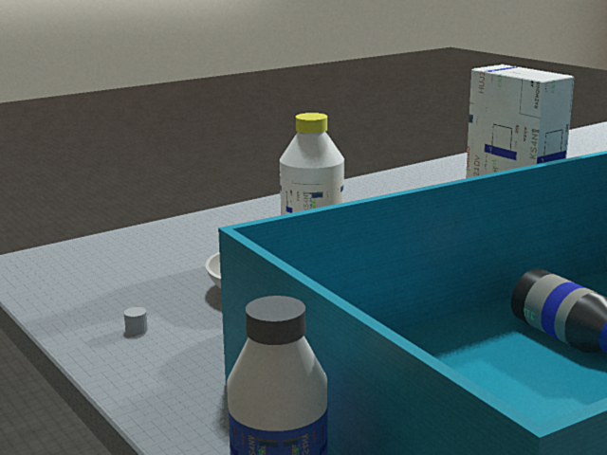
Prompt: Does the cap at x=136, y=320 appear closer to the camera than the bottle at x=277, y=385 in this picture?
Response: No

Prompt: Measure how far the cap at x=136, y=320 and the point at x=71, y=163 are from each other. In cm, please.
Response: Around 306.6cm

Prompt: Need depth of the point at x=345, y=350 from the camera. In cm, please.
Response: Around 47.2cm

Prompt: For the point at x=365, y=401 and the point at x=64, y=368, whose distance to the camera is larger?
Response: The point at x=64, y=368

Prompt: For the point at x=437, y=222 and the point at x=78, y=430, which is farther from the camera?
Response: The point at x=78, y=430

Prompt: Length of the straight line joining the point at x=78, y=430 and the point at x=484, y=325 in cm?
Response: Around 121.7cm

Prompt: How far back from the lens is the point at x=71, y=163 in cm?
Response: Around 363.1cm

Prompt: How far into the scene is the point at x=484, y=325, counting from the camera in cm?
Response: Around 70.9cm

